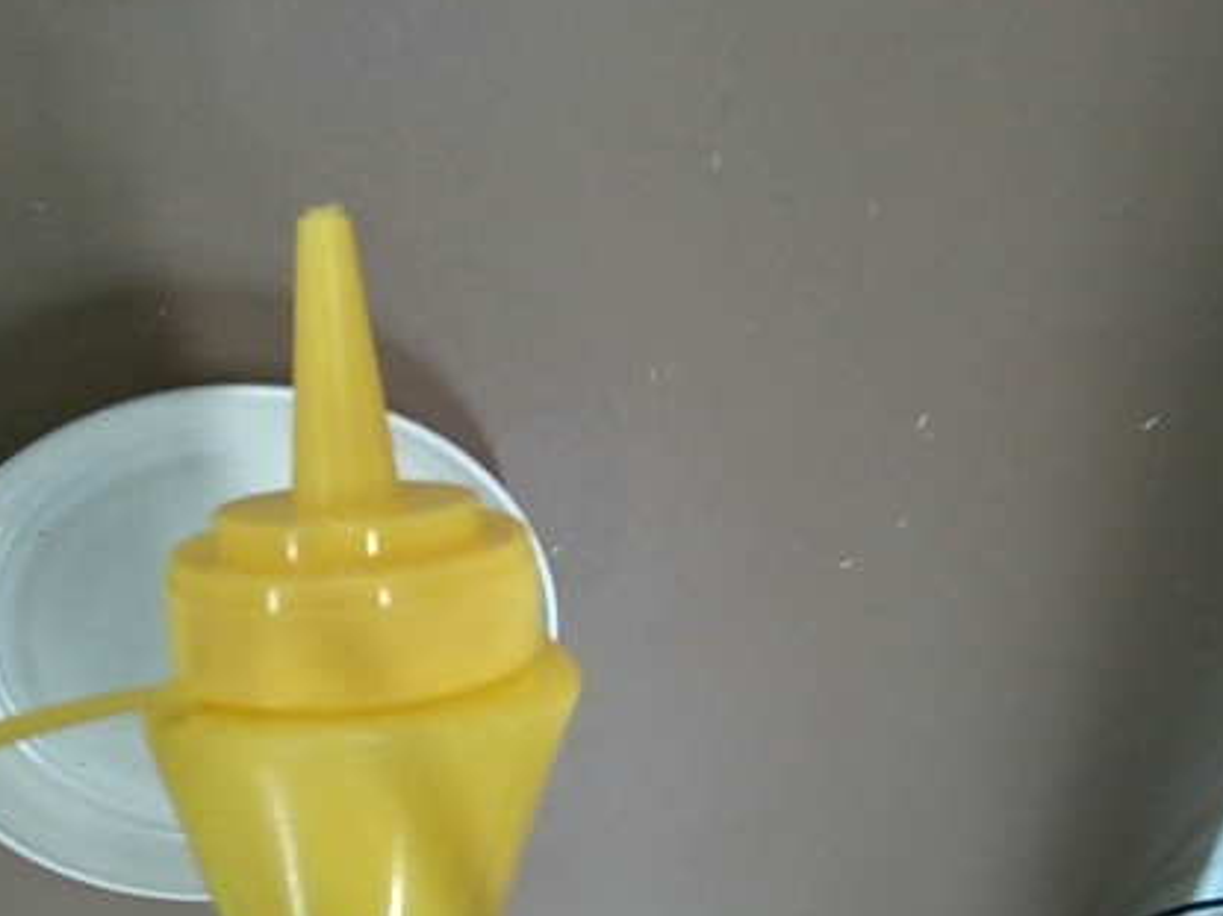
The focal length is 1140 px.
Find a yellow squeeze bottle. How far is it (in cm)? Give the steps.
Pixel: (378, 681)
Edge pixels: (150, 721), (530, 816)
Size in pixels = sqrt((530 - 150)**2 + (816 - 721)**2) = 392 px
Physical size ~ 3.3 cm
Depth = focal length * physical size / size in pixels = 1140 * 3.3 / 392 = 9.6 cm
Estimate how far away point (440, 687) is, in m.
0.092
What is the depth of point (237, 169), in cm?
29.1
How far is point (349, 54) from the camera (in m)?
0.283
